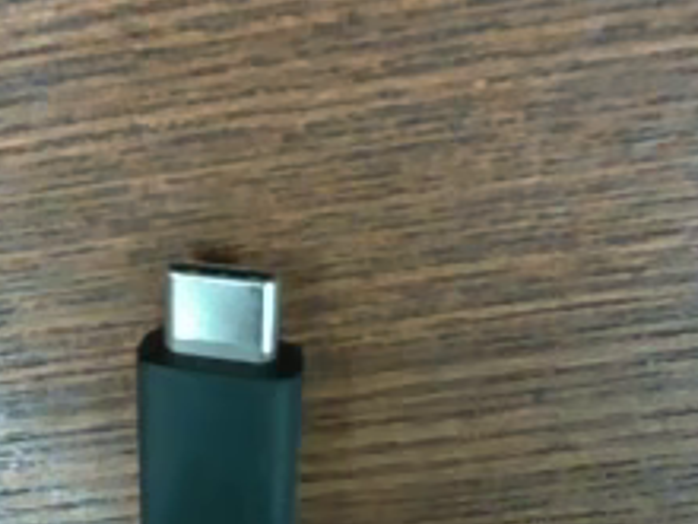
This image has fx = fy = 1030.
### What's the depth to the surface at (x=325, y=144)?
2.9 in

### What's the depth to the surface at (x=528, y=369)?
3.2 in

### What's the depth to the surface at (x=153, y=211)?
2.9 in

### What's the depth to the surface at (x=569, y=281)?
3.1 in

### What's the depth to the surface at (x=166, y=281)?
2.9 in

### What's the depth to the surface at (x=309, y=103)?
2.8 in

